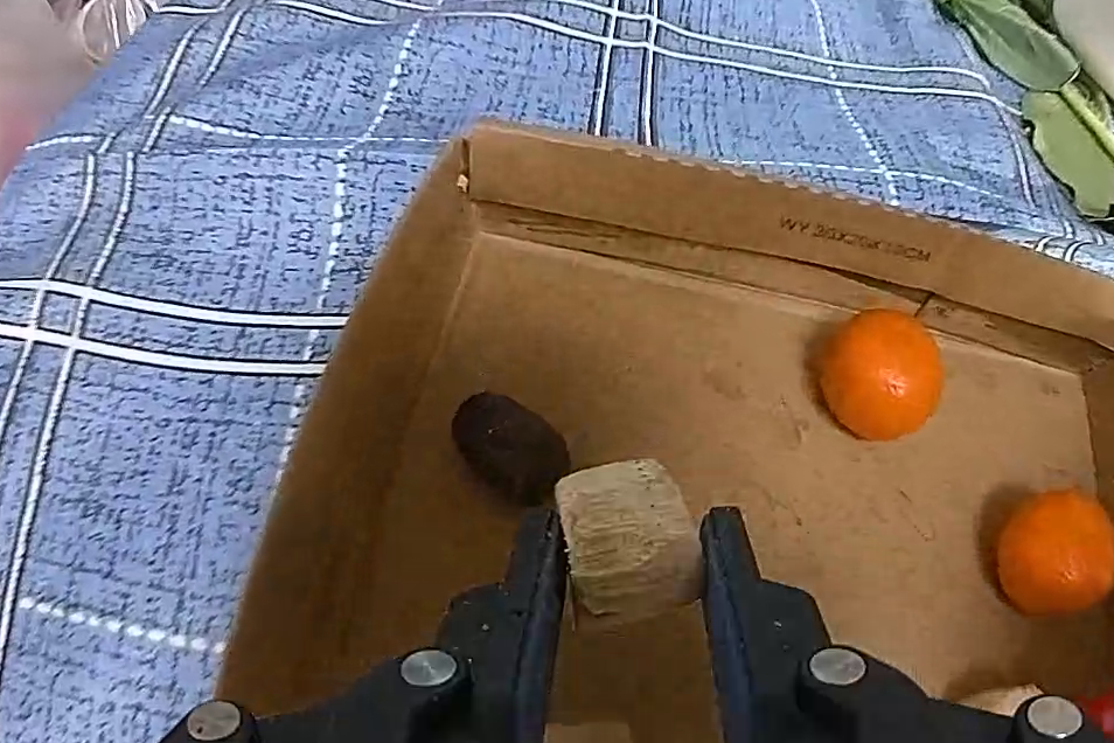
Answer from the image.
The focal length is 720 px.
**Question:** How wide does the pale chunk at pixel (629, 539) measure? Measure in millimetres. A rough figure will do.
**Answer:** 21 mm

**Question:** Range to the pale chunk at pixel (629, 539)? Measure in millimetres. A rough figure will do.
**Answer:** 109 mm

